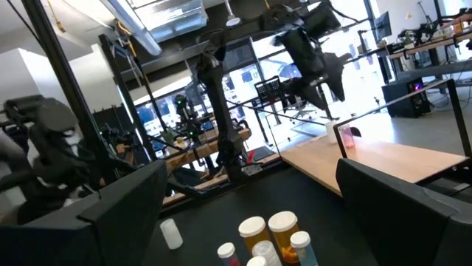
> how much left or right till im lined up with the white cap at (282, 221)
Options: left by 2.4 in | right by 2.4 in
right by 2.4 in
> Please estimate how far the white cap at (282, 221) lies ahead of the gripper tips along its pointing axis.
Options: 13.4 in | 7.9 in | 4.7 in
7.9 in
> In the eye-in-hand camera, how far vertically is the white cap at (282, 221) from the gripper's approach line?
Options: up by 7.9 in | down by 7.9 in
down by 7.9 in
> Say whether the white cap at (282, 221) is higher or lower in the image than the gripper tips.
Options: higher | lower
lower
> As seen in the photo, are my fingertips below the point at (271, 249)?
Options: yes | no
no
